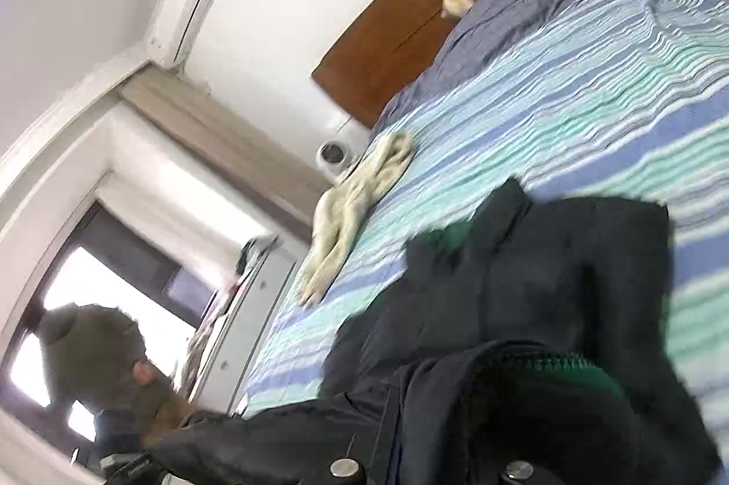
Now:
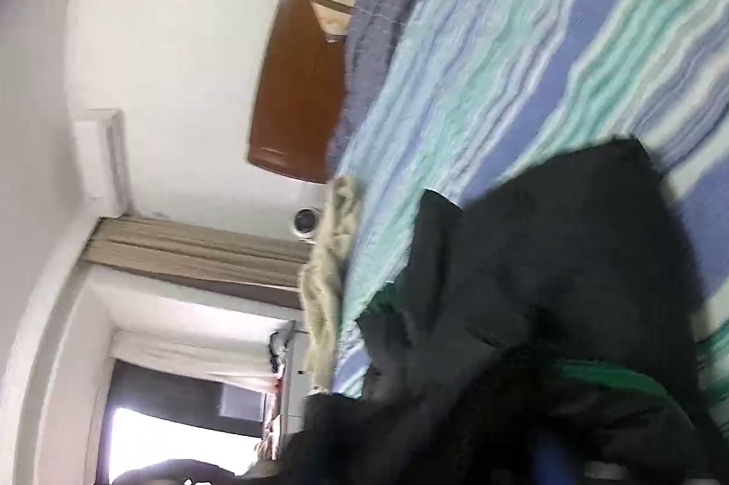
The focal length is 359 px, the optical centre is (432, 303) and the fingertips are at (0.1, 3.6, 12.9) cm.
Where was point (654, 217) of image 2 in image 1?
[658, 260]
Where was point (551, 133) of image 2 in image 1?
[615, 182]
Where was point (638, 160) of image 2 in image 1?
[663, 221]
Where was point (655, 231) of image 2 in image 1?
[655, 269]
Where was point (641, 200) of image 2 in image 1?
[655, 247]
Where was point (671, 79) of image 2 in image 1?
[699, 187]
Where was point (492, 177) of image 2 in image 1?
[561, 190]
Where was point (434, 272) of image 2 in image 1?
[504, 228]
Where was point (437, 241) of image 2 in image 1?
[513, 211]
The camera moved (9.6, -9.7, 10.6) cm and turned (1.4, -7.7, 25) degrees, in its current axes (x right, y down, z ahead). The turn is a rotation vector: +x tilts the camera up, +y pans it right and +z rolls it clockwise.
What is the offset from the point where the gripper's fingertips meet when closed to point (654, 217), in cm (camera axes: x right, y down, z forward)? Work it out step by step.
Same point in image 1: (658, 260)
Lens distortion: too large to triangulate
Depth by eye: about 13.1 cm
Right of the camera: about 9.6 cm
Down from the camera: about -3.8 cm
Offset = (right, down, depth) - fingertips = (9.6, -3.8, 13.1) - (0.1, 3.6, 12.9) = (9.5, -7.4, 0.2) cm
Would closing now pinch that exact spot? no
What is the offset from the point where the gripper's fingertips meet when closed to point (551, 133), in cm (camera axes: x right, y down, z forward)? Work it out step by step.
Same point in image 1: (615, 182)
Lens distortion: too large to triangulate
Depth by eye: about 24.4 cm
Right of the camera: about 9.2 cm
Down from the camera: about -13.2 cm
Offset = (right, down, depth) - fingertips = (9.2, -13.2, 24.4) - (0.1, 3.6, 12.9) = (9.1, -16.8, 11.5) cm
Would closing now pinch that exact spot? no
